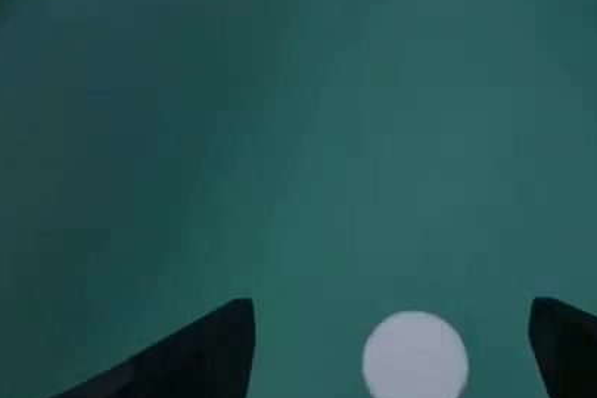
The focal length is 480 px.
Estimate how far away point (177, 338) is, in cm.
8.4
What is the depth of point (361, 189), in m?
0.236
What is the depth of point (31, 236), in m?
0.257
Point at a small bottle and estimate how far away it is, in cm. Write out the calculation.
Position in the image: (416, 364)
Endpoints: (361, 365), (469, 365)
Span in pixels = 469 - 361 = 108 px
True span ~ 3.3 cm
Depth = focal length * true span / span in pixels = 480 * 3.3 / 108 = 14.7 cm
